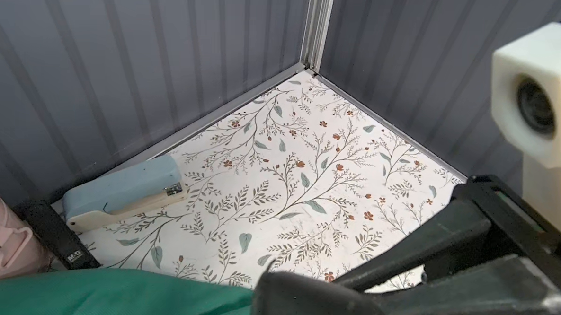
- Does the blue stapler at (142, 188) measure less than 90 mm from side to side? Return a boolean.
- True
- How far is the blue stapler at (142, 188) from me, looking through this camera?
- I'd estimate 44 cm.
